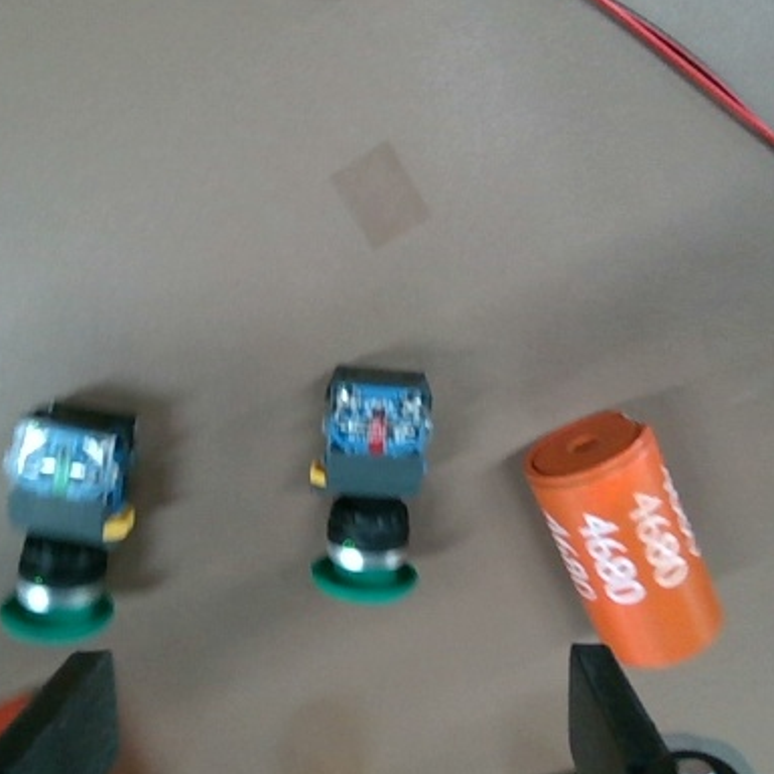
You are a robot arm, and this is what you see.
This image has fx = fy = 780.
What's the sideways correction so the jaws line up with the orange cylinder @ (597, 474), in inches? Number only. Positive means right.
3.0

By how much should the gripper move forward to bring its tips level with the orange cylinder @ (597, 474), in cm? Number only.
8.9

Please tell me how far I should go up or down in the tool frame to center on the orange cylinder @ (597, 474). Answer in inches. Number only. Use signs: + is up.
0.8

